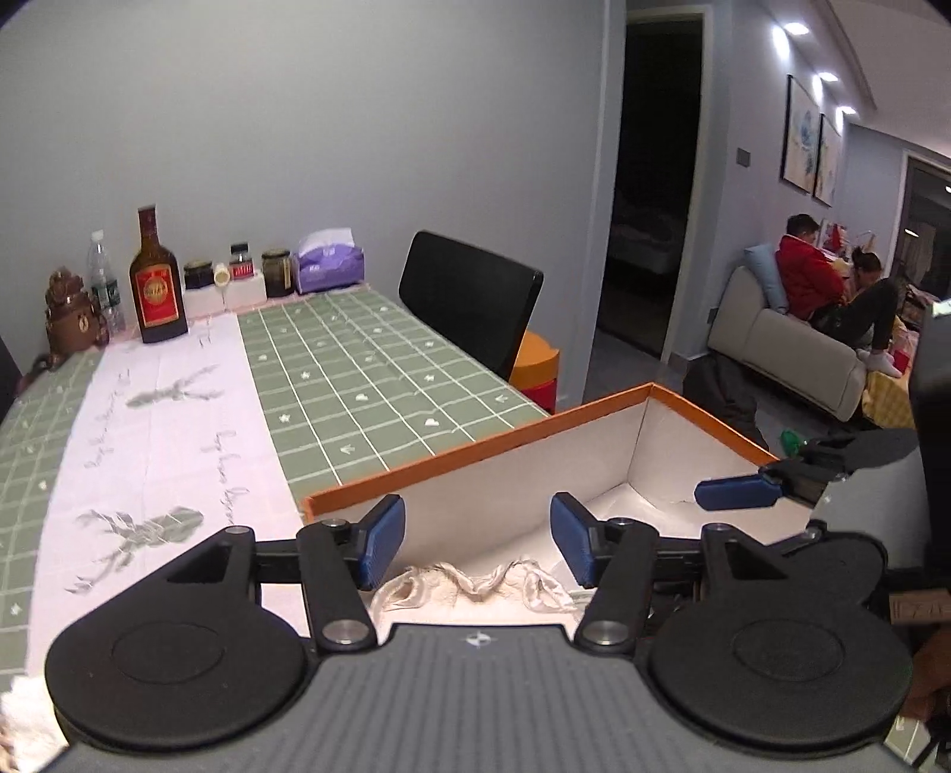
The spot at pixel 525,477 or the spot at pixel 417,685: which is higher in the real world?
The spot at pixel 417,685
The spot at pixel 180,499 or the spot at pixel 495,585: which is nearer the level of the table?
The spot at pixel 180,499
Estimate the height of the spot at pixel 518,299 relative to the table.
85 millimeters
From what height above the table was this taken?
282 millimeters
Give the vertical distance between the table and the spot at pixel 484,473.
89 millimeters
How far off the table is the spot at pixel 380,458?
0 millimeters
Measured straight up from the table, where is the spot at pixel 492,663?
223 millimeters
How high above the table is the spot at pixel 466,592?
27 millimeters
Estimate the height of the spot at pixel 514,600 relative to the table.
25 millimeters
